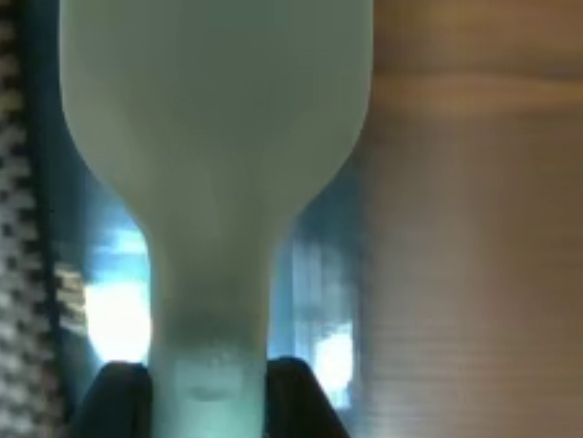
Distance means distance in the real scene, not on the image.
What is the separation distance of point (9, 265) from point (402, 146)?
14.7 cm

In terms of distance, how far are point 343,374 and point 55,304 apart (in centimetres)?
11.8

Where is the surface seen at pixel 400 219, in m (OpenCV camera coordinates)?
(0.040, -0.001, 0.324)

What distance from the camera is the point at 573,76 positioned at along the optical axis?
0.303 meters

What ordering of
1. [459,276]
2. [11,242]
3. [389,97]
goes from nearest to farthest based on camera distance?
[11,242] < [389,97] < [459,276]

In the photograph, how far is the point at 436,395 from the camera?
0.350 m

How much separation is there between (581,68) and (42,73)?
19.3 cm

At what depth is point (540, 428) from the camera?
0.353 meters

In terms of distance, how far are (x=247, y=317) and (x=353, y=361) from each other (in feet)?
0.841

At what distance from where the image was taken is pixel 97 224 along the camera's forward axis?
320mm

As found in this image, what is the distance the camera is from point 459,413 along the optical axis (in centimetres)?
35.2

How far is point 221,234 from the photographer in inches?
3.57

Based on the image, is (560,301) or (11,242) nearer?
(11,242)

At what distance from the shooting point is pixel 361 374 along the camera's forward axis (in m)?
0.348

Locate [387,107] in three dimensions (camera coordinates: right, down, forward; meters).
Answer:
(0.034, -0.041, 0.310)

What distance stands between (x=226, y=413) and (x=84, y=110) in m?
0.039

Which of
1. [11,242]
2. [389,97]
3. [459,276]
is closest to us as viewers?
[11,242]

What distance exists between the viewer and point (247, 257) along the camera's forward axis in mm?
92

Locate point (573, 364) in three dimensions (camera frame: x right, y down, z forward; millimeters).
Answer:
(106, 54, 342)

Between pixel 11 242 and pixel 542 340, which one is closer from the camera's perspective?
pixel 11 242

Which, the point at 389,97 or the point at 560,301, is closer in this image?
the point at 389,97

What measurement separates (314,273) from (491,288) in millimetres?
66

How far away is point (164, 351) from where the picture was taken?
95 millimetres
